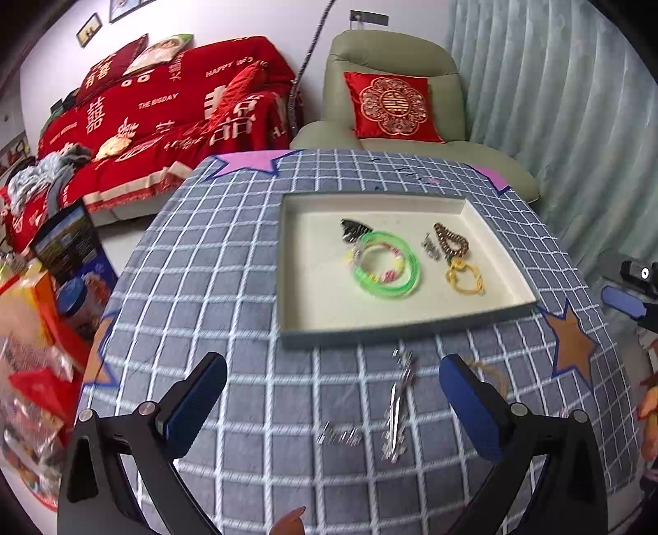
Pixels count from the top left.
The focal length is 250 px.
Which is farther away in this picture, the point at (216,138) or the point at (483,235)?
the point at (216,138)
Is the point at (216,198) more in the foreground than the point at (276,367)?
no
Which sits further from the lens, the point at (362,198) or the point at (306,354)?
the point at (362,198)
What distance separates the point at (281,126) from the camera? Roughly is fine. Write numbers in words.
eight hundred fifteen millimetres
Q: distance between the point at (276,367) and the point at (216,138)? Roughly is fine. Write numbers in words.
nine hundred thirty millimetres
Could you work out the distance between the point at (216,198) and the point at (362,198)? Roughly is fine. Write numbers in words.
two hundred forty-one millimetres
